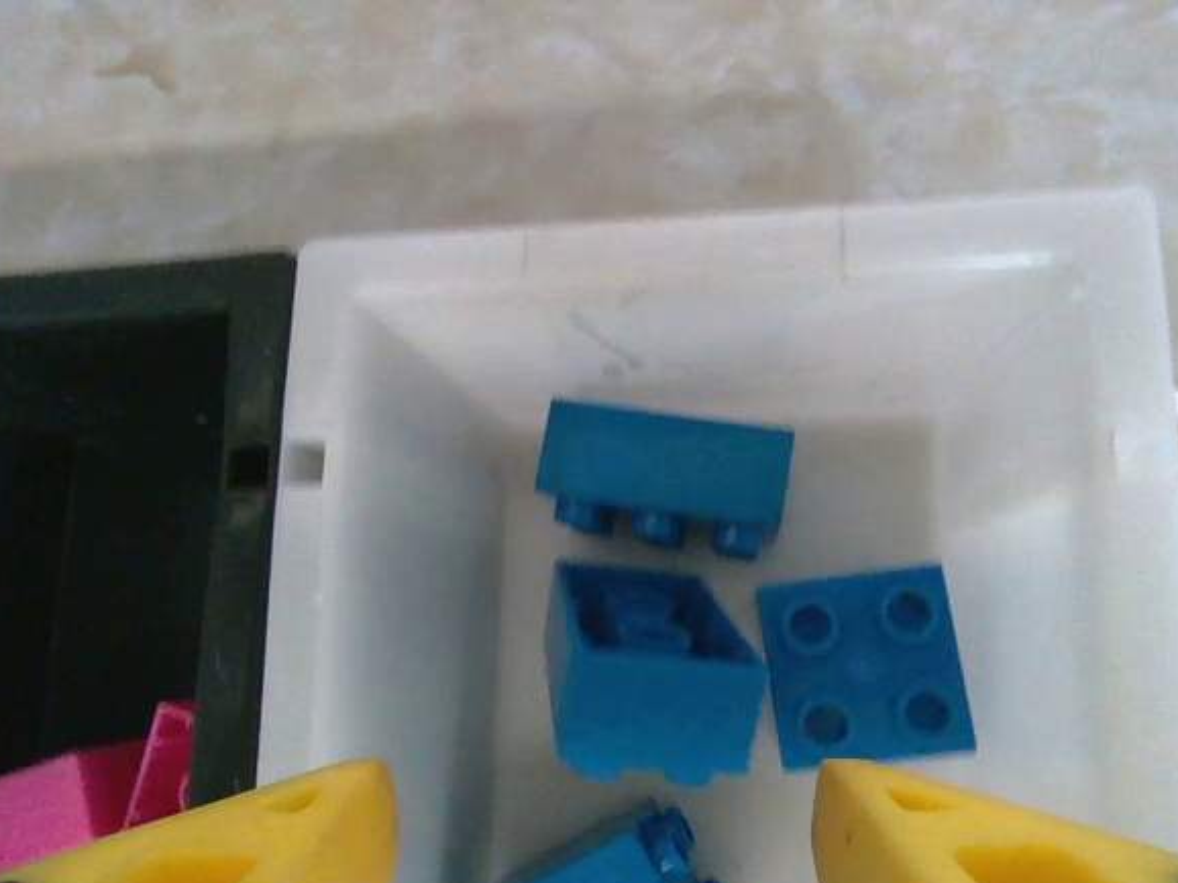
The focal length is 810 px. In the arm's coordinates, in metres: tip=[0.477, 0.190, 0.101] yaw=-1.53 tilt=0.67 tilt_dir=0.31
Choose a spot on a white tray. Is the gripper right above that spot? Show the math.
White tray: pixel (962, 355)
Spot straight below the gripper: (647, 763)
Offset right in the image ≈ 0.053 m
Offset up in the image ≈ 0.063 m
Image right, in the arm's axes = (cos(yaw), sin(yaw)) = (cos(-1.53), sin(-1.53)) = (0.041, -0.999)
Image up, in the arm's axes = (-sin(yaw), cos(yaw)) = (0.999, 0.041)
Move = offset right * image right + offset up * image up = 0.053 * (0.041, -0.999) + 0.063 * (0.999, 0.041) = (0.065, -0.050) m
Target = tip + move = (0.477, 0.190) + (0.065, -0.050) = (0.542, 0.140) m
Distance to move = sqrt(0.065^2 + (-0.050)^2) = 0.082 m
Lined up (within 0.02 m)? 0.082 >= 0.02, so no
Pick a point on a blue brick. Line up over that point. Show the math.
Blue brick: pixel (655, 682)
Spot straight below the gripper: (647, 763)
Offset right in the image ≈ 0.003 m
Offset up in the image ≈ 0.013 m
Image right, in the arm's axes = (cos(yaw), sin(yaw)) = (cos(-1.53), sin(-1.53)) = (0.041, -0.999)
Image up, in the arm's axes = (-sin(yaw), cos(yaw)) = (0.999, 0.041)
Move = offset right * image right + offset up * image up = 0.003 * (0.041, -0.999) + 0.013 * (0.999, 0.041) = (0.013, -0.002) m
Target = tip + move = (0.477, 0.190) + (0.013, -0.002) = (0.490, 0.188) m
Distance to move = sqrt(0.013^2 + (-0.002)^2) = 0.013 m
Lined up before the move (within 0.02 m)? 0.013 < 0.02, so yes
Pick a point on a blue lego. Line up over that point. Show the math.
Blue lego: pixel (669, 470)
Spot straight below the gripper: (647, 763)
Offset right in the image ≈ 0.003 m
Offset up in the image ≈ 0.051 m
Image right, in the arm's axes = (cos(yaw), sin(yaw)) = (cos(-1.53), sin(-1.53)) = (0.041, -0.999)
Image up, in the arm's axes = (-sin(yaw), cos(yaw)) = (0.999, 0.041)
Move = offset right * image right + offset up * image up = 0.003 * (0.041, -0.999) + 0.051 * (0.999, 0.041) = (0.051, -0.001) m
Target = tip + move = (0.477, 0.190) + (0.051, -0.001) = (0.528, 0.189) m
Distance to move = sqrt(0.051^2 + (-0.001)^2) = 0.051 m
Lined up before the move (within 0.02 m)? 0.051 >= 0.02, so no
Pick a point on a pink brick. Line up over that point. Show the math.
Pink brick: pixel (21, 816)
Spot straight below the gripper: (647, 763)
Offset right in the image ≈ -0.136 m
Offset up in the image ≈ -0.015 m
Image right, in the arm's axes = (cos(yaw), sin(yaw)) = (cos(-1.53), sin(-1.53)) = (0.041, -0.999)
Image up, in the arm's axes = (-sin(yaw), cos(yaw)) = (0.999, 0.041)
Move = offset right * image right + offset up * image up = -0.136 * (0.041, -0.999) + (-0.015) * (0.999, 0.041) = (-0.021, 0.135) m
Target = tip + move = (0.477, 0.190) + (-0.021, 0.135) = (0.456, 0.325) m
Distance to move = sqrt((-0.021)^2 + 0.135^2) = 0.137 m
Lined up before the move (within 0.02 m)? 0.137 >= 0.02, so no
